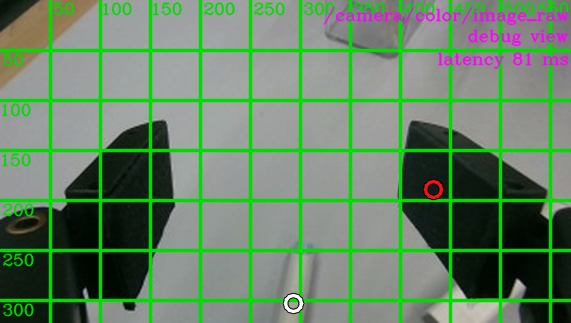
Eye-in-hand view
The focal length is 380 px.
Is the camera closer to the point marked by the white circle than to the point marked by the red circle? No
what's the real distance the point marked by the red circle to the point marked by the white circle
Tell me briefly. I get 12.1 cm.
